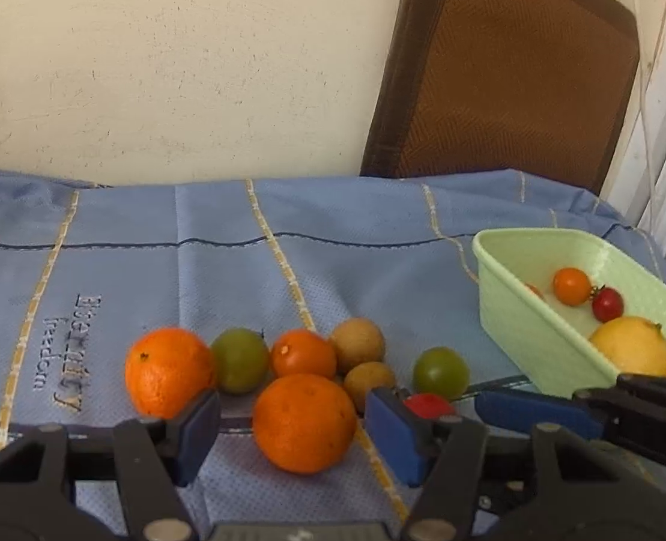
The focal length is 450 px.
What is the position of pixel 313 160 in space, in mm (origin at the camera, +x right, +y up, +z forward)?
(-18, 105, 418)

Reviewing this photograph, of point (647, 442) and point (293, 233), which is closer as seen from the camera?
point (647, 442)

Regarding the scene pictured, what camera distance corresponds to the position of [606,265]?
12.97 inches

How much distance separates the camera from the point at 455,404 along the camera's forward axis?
0.708 ft

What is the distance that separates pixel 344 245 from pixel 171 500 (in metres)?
0.29

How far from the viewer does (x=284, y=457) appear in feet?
0.50

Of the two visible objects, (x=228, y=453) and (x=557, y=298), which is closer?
(x=228, y=453)

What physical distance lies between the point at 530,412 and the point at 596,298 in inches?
8.02

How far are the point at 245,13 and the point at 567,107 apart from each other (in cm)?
37.5

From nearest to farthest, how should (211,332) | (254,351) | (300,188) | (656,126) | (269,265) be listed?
(254,351)
(211,332)
(269,265)
(300,188)
(656,126)

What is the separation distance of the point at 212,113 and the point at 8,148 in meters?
0.19

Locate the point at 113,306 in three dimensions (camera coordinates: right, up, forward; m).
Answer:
(-0.123, -0.019, 0.229)

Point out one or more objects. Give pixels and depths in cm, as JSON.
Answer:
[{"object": "green basket", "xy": [528, 338], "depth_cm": 23.3}]

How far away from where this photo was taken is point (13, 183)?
1.004 feet

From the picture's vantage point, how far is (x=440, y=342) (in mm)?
256

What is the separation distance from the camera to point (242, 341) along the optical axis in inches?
7.49

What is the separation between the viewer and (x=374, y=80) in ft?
1.28

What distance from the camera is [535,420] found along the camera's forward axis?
157 millimetres
